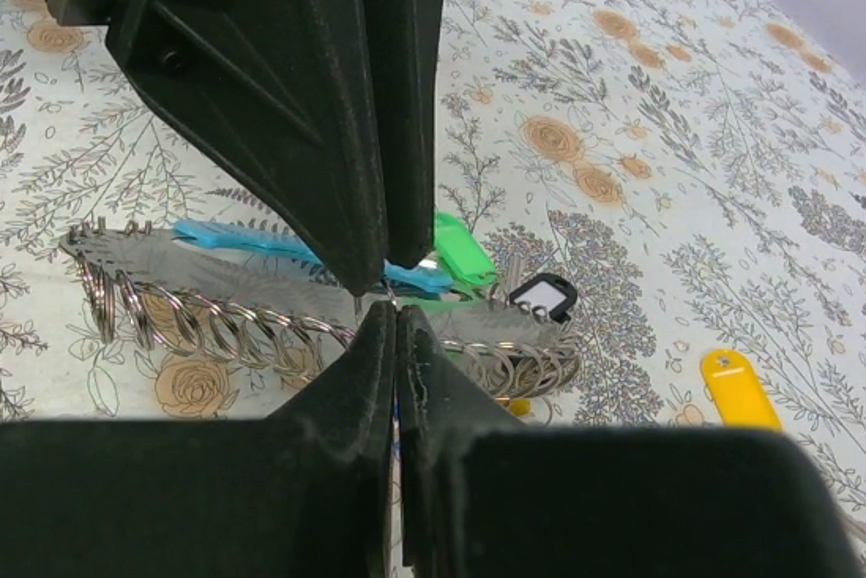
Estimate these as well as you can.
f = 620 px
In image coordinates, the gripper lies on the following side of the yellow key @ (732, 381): left.
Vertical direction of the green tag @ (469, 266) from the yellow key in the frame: up
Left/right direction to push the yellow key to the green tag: left.
